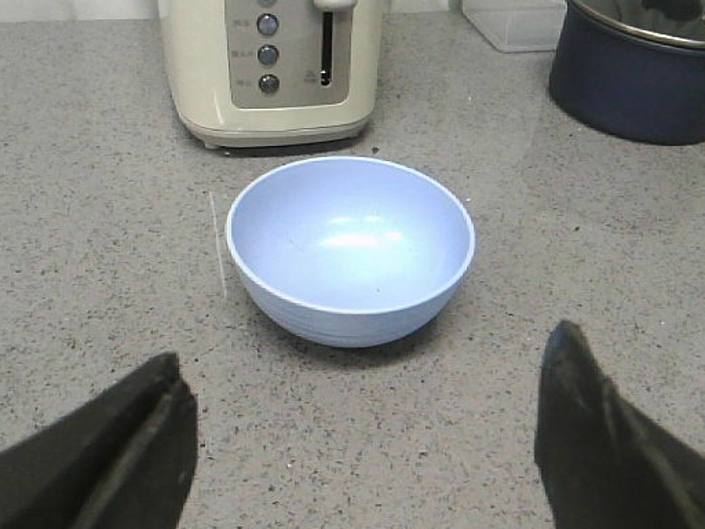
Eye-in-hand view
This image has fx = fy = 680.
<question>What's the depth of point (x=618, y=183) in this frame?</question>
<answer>Point (x=618, y=183) sits about 50.5 centimeters away.</answer>
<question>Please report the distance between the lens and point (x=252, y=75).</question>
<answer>I'd say 45.5 centimeters.</answer>
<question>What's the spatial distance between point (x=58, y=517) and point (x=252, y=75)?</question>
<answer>Straight line: 41.7 centimeters.</answer>
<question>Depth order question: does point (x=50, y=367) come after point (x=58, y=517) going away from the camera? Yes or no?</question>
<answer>yes</answer>
